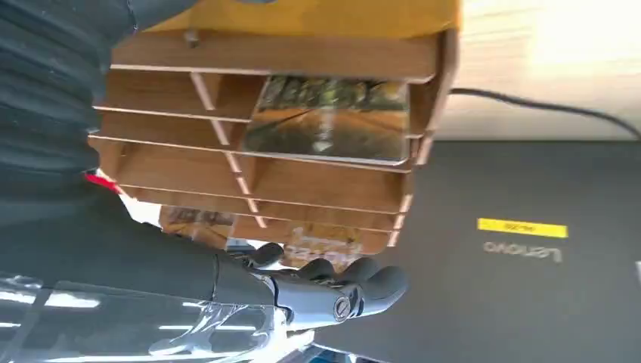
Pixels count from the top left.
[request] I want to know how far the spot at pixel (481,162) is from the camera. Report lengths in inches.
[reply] I'd say 12.7 inches.
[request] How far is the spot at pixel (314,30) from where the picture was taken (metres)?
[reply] Around 0.126 metres.
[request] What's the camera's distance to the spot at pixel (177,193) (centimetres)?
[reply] 24.4 centimetres, roughly.
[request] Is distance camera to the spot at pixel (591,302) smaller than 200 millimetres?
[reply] no
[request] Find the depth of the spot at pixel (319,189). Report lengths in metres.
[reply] It's about 0.212 metres away.
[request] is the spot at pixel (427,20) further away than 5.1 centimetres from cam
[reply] yes
